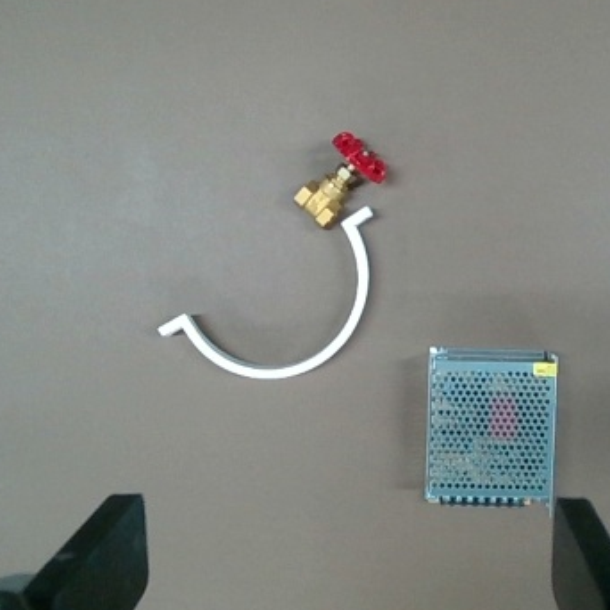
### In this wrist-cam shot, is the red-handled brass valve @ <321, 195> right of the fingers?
No

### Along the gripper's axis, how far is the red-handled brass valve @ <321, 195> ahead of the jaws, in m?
0.401

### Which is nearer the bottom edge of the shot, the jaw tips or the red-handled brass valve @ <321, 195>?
The jaw tips

